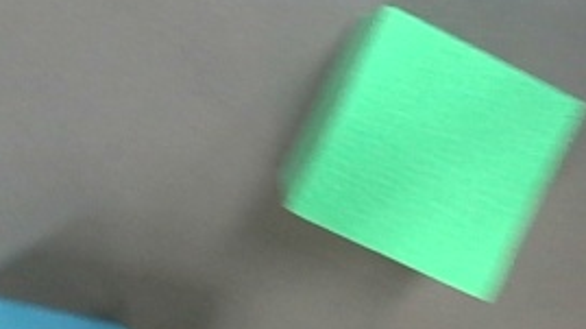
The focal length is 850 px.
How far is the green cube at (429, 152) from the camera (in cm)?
22.3
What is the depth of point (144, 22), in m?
0.273
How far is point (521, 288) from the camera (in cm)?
29.1
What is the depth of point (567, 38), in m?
0.287
